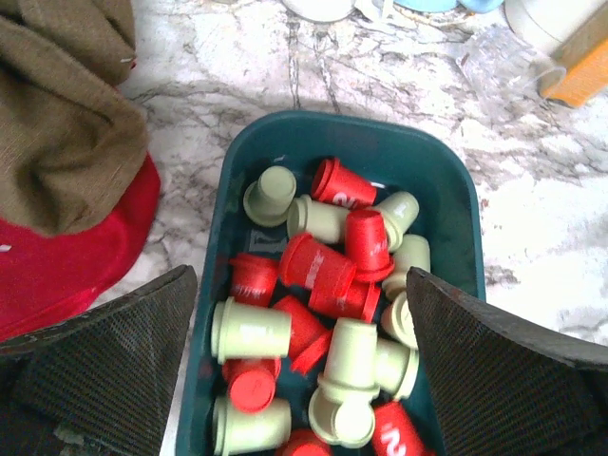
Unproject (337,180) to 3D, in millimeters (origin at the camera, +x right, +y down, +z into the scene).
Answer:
(24, -35, 265)

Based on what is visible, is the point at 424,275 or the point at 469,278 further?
the point at 469,278

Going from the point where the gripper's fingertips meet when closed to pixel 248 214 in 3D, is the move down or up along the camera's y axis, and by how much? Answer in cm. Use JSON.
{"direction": "up", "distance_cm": 2.9}

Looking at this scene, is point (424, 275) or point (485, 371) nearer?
point (485, 371)

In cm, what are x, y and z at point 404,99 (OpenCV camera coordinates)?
(9.2, -11.9, 33.9)

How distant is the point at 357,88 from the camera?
0.34 meters

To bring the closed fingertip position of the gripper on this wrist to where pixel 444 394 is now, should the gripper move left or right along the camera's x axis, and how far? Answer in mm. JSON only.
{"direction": "right", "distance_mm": 48}

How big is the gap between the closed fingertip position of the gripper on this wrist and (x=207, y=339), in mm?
79

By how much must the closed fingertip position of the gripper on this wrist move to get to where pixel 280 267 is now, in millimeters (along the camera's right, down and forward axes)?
(-8, 6, 84)

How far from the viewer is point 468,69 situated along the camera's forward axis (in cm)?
34.2

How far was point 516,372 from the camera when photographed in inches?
2.76

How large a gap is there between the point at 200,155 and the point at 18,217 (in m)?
0.14

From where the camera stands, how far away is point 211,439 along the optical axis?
0.707ft

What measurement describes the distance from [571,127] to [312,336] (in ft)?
1.08

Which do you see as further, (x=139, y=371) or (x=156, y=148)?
(x=156, y=148)

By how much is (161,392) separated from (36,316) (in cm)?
16.3

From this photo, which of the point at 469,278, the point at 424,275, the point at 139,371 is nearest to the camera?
the point at 139,371

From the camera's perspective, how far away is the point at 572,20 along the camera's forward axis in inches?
13.09

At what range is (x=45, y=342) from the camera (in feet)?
0.25

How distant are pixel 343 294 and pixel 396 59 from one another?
244mm

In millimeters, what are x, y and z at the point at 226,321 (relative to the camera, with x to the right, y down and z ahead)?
(-42, 50, 202)

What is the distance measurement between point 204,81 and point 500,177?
0.27m

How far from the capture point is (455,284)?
0.24m

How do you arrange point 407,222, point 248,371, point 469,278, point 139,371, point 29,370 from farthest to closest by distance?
point 407,222, point 469,278, point 248,371, point 139,371, point 29,370

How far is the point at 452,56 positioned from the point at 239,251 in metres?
0.28

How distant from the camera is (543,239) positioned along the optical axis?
31.3 cm

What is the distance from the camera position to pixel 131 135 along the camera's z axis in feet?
0.77
